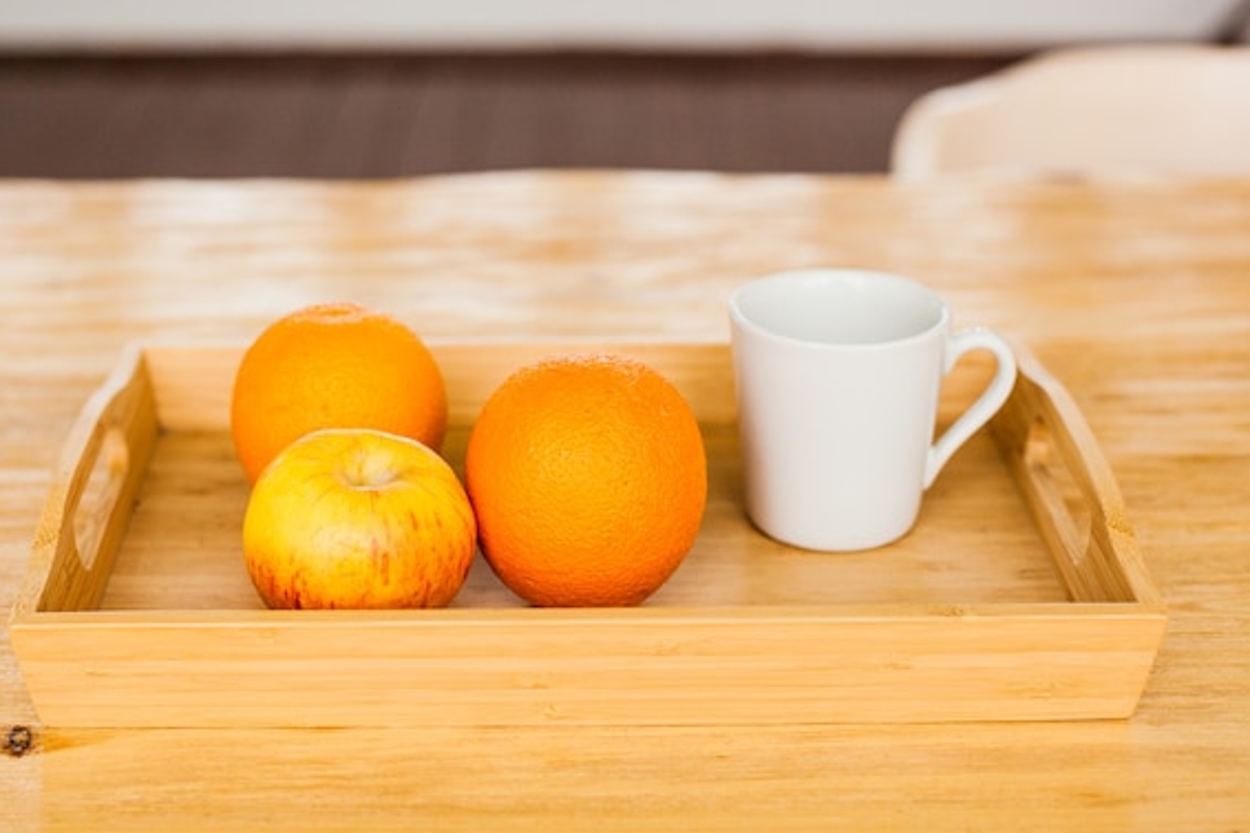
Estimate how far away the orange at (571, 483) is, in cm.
61.9
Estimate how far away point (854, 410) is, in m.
0.692
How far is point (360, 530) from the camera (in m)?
0.596
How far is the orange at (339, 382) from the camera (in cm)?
69.8
